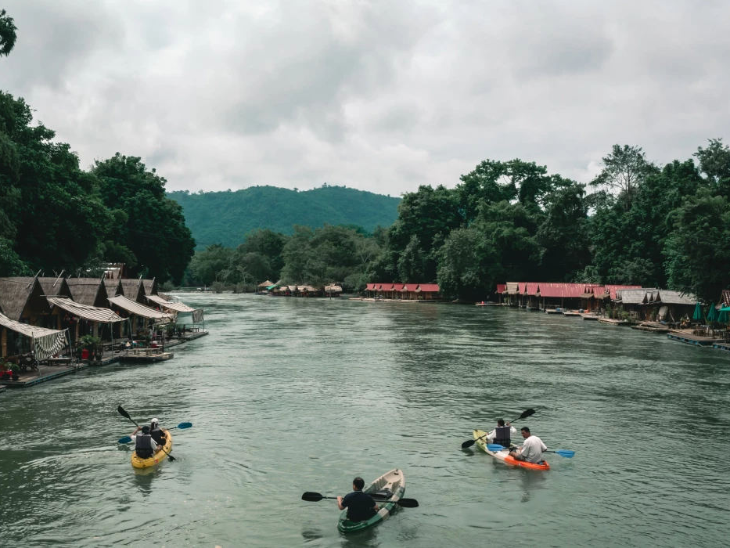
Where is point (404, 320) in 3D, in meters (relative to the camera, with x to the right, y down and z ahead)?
(4.31, 5.22, 76.45)

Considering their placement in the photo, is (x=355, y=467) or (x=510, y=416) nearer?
(x=355, y=467)

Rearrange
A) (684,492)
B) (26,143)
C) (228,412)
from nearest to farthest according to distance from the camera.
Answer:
1. (684,492)
2. (228,412)
3. (26,143)

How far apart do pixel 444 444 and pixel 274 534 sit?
837cm

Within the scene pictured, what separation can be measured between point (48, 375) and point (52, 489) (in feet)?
52.2

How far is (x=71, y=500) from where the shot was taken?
1486 cm

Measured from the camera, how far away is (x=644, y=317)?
2874 inches

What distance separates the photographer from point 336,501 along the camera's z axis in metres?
15.5

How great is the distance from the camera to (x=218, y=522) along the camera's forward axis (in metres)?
14.1

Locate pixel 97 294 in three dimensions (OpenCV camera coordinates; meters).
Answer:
(-16.09, 1.25, 39.11)

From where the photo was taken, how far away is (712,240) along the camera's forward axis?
5672 cm

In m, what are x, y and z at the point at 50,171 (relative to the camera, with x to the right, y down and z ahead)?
(-25.53, -8.30, 52.43)

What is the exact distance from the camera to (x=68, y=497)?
49.3 feet

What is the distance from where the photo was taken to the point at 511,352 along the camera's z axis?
45673mm

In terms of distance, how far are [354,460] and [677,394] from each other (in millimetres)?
17620

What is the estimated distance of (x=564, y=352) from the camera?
1822 inches

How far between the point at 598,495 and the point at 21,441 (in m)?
15.9

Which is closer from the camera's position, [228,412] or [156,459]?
[156,459]

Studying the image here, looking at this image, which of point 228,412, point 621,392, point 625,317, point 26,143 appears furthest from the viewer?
point 625,317

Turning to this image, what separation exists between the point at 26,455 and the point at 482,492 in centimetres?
1228

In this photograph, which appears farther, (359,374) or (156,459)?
(359,374)

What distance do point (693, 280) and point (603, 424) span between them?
39.3 m

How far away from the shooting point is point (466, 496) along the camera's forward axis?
16440mm
